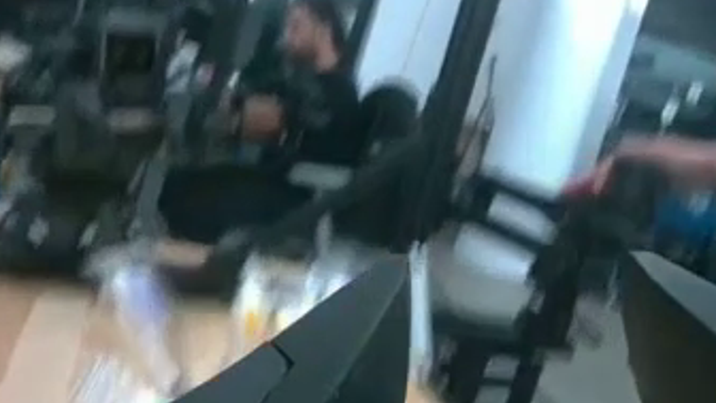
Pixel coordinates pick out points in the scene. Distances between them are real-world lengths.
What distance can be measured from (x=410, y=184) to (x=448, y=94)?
0.11 m

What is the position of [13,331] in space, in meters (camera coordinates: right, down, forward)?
(-0.276, 0.104, 0.616)

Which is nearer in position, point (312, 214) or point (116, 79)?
point (116, 79)

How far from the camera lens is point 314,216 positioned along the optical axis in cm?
78.8

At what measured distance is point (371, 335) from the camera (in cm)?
7.8

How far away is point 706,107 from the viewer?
198.83 inches

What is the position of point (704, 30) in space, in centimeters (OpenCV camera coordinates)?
(268.3, -132.1, 496.3)

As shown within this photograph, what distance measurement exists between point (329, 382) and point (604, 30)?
5.01 m

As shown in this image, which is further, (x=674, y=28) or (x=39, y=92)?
(x=674, y=28)

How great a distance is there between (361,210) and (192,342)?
245 mm

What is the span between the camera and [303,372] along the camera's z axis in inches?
2.75

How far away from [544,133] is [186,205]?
3.31 metres

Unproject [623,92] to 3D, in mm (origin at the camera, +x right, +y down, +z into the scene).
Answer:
(2005, -820, 4964)

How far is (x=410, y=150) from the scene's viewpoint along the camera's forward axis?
805 millimetres

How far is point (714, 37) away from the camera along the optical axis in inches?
196.06

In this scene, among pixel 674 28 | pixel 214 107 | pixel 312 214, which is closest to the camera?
pixel 214 107

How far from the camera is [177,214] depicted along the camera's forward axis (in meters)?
2.22

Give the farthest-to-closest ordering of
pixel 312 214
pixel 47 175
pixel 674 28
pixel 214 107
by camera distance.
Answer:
1. pixel 674 28
2. pixel 312 214
3. pixel 47 175
4. pixel 214 107

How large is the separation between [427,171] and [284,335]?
2.409 ft

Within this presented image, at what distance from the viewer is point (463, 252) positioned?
484.6 cm

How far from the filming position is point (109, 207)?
74.7cm

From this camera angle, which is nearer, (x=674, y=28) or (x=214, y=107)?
(x=214, y=107)

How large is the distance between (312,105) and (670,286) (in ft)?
6.47
